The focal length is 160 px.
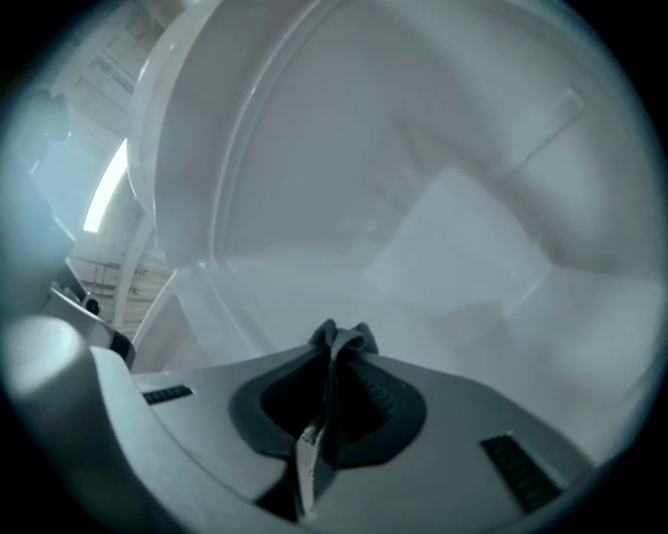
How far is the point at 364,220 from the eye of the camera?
212mm

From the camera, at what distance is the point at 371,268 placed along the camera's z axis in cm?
22.3

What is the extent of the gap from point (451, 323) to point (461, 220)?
5.07 inches

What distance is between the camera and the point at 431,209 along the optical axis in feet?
0.555

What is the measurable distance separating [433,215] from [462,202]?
0.129ft

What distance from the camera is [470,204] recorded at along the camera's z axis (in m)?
0.144

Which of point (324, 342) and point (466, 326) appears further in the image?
point (466, 326)

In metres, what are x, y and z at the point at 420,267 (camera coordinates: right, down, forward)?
(0.112, 0.002, 0.189)

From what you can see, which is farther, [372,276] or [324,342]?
[372,276]

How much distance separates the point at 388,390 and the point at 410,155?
233mm

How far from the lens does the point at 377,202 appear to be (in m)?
0.199

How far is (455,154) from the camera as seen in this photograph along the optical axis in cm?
13.6

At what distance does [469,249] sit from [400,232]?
0.291 ft

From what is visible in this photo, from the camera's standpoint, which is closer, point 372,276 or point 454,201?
point 454,201

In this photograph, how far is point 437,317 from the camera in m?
0.177

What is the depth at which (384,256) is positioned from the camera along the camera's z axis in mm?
210

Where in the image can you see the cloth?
[349, 334]

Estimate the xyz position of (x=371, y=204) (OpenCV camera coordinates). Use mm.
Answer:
(51, -84, 203)
